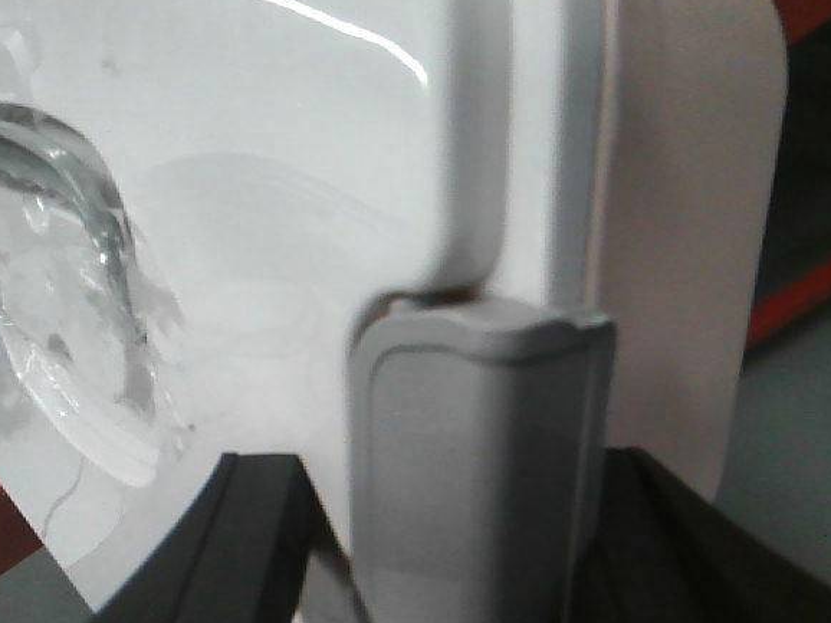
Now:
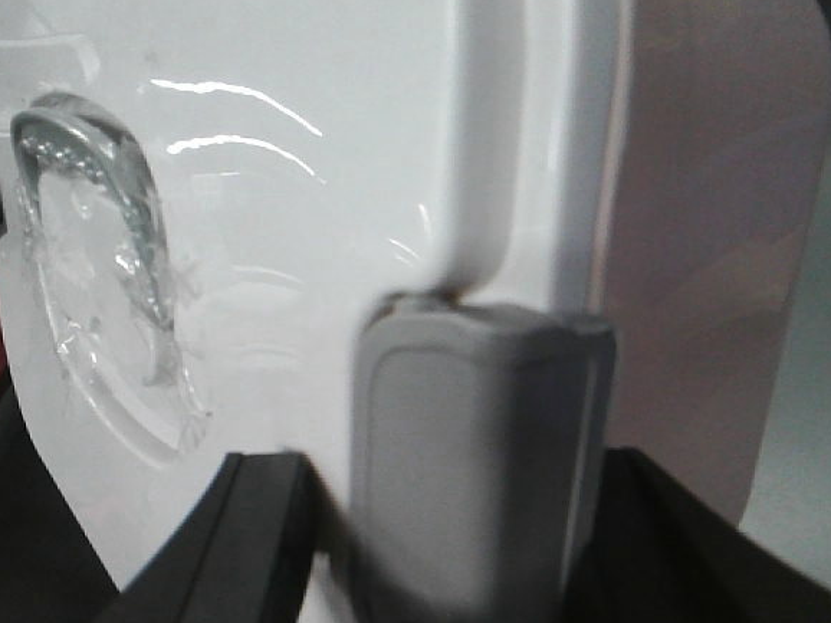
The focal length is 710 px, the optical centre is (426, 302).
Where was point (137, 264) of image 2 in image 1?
[104, 277]
